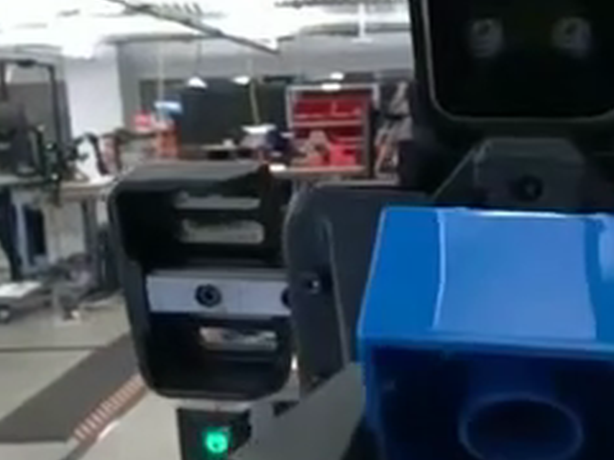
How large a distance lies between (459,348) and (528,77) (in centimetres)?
12.0

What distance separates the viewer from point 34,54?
598.5 centimetres

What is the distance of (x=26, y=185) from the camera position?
613.7 cm

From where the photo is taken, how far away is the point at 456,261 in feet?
0.28

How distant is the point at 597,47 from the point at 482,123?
30 millimetres

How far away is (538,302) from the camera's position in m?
0.08

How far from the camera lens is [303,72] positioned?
18.564 feet

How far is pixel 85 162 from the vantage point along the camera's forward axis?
6.19 meters

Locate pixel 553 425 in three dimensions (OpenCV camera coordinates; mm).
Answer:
(26, 21, 83)

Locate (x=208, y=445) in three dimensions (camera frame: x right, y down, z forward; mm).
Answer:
(-303, 692, 2704)

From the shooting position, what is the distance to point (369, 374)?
3.23 inches

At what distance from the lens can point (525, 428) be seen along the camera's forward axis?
0.276ft

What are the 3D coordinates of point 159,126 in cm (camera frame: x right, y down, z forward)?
(-97.9, -70.9, 597.5)

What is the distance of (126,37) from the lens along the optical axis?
5.84 meters
